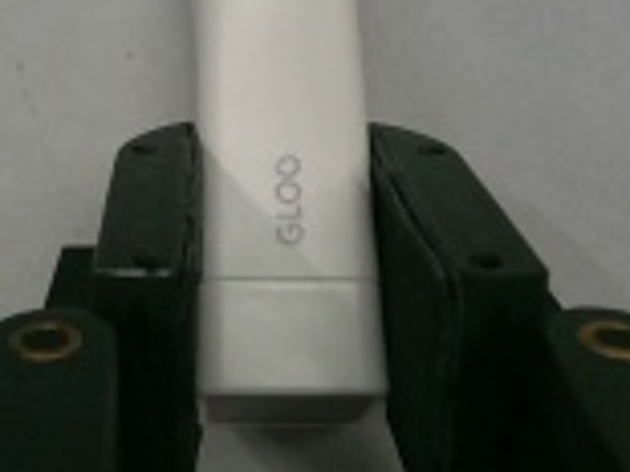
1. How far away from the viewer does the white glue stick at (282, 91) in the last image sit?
8.4 centimeters
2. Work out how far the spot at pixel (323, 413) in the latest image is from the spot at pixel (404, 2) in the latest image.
7.0 centimeters
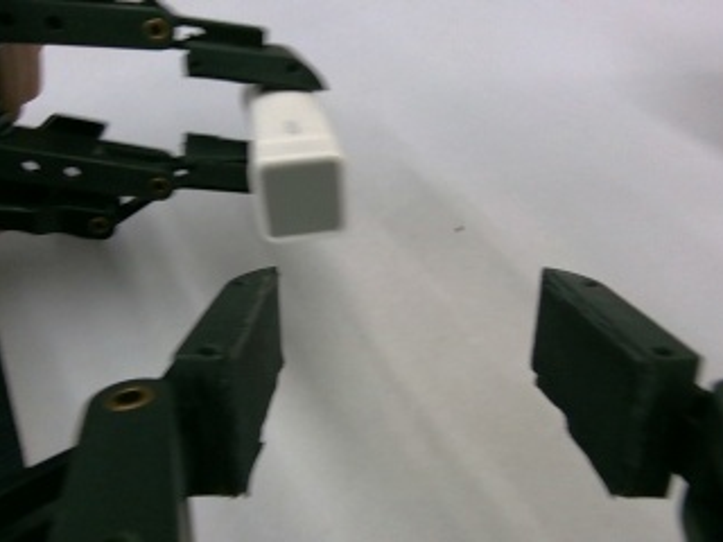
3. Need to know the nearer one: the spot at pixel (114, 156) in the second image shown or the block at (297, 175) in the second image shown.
the block at (297, 175) in the second image shown
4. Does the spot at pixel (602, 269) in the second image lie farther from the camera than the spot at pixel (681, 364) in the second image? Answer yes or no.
yes
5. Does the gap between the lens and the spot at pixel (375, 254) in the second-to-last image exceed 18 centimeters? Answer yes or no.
no
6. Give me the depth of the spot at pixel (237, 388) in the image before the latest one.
7.8 centimeters
